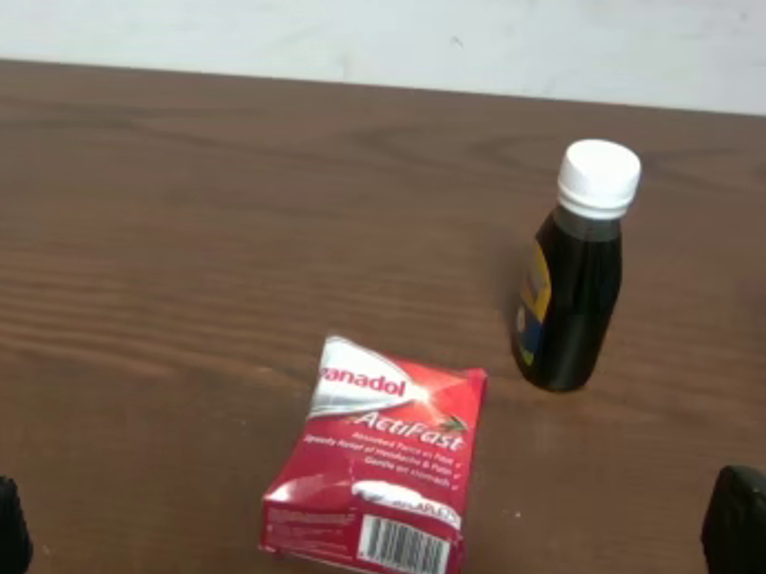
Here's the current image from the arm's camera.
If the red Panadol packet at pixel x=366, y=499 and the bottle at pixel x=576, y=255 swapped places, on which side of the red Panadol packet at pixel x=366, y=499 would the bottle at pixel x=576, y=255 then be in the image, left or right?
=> left
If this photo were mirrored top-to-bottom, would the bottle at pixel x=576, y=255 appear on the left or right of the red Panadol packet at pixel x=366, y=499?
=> right
